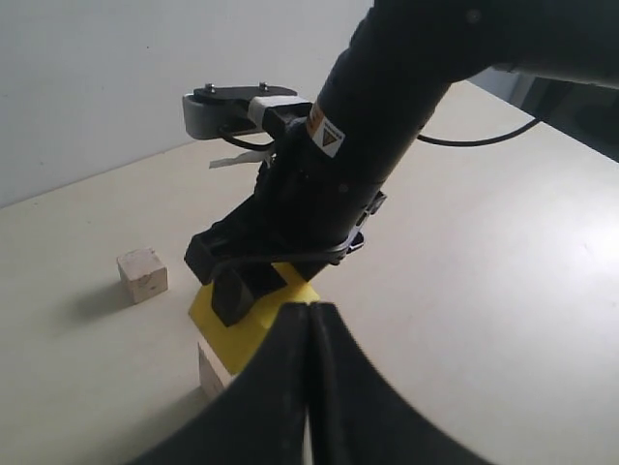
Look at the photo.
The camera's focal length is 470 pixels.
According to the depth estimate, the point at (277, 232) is 29.4 cm from the camera.
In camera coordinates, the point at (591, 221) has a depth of 71.9 cm.
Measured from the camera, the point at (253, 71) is 74.7 cm away.
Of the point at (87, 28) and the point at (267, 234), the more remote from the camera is the point at (87, 28).
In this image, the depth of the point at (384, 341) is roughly 52.6 cm.
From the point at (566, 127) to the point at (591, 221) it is 198.5 cm.
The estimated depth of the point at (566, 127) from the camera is 244.0 cm.
